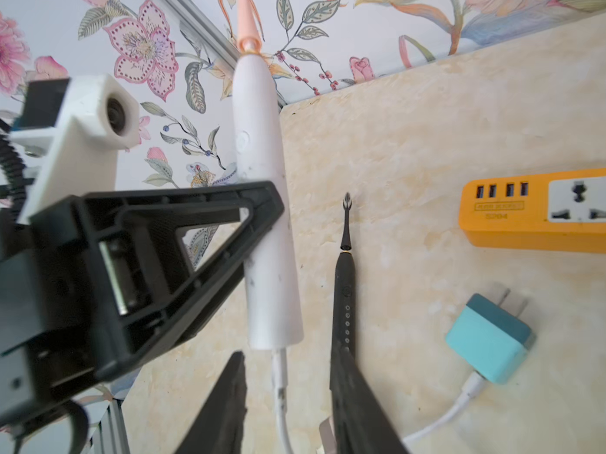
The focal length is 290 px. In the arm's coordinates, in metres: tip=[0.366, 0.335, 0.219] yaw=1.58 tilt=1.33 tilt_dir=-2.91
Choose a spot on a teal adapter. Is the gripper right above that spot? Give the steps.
Teal adapter: pixel (491, 338)
Going straight down, the gripper lands at: (486, 450)
Error right in the image ≈ 0.035 m
Error up in the image ≈ 0.053 m
Image right, in the arm's axes = (cos(yaw), sin(yaw)) = (cos(1.58), sin(1.58)) = (-0.009, 1.000)
Image up, in the arm's axes = (-sin(yaw), cos(yaw)) = (-1.000, -0.009)
Move = error right × image right + error up × image up = 0.035 × (-0.009, 1.000) + 0.053 × (-1.000, -0.009) = (-0.053, 0.035) m
Target = tip + move = (0.366, 0.335) + (-0.053, 0.035) = (0.313, 0.370) m
Distance to move = √((-0.053)² + 0.035²) = 0.064 m
Lined up (within 0.02 m)? 0.064 ≥ 0.02, so no
